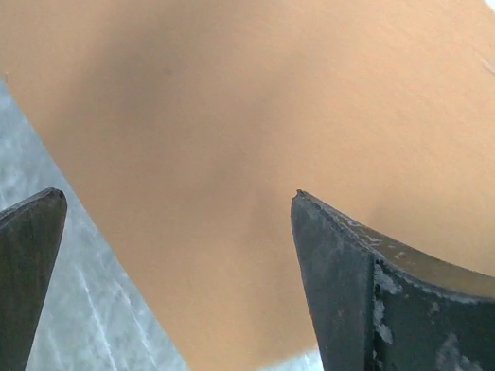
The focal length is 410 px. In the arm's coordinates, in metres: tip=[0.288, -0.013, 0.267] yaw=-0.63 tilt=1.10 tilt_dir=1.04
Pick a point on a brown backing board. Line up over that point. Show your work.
Brown backing board: at (225, 79)
Where the gripper would land: (222, 210)
Gap right in the picture ≈ 0.007 m
Gap up in the picture ≈ 0.078 m
Picture right, in the arm's axes = (cos(yaw), sin(yaw)) = (cos(-0.63), sin(-0.63)) = (0.808, -0.589)
Picture up, in the arm's axes = (-sin(yaw), cos(yaw)) = (0.589, 0.808)
Move = gap right · picture right + gap up · picture up = 0.007 · (0.808, -0.589) + 0.078 · (0.589, 0.808) = (0.052, 0.059) m
New position = tip + move = (0.288, -0.013) + (0.052, 0.059) = (0.340, 0.046) m
Length of the move = √(0.052² + 0.059²) = 0.079 m
Lined up before moving (within 0.02 m)? 0.079 ≥ 0.02, so no
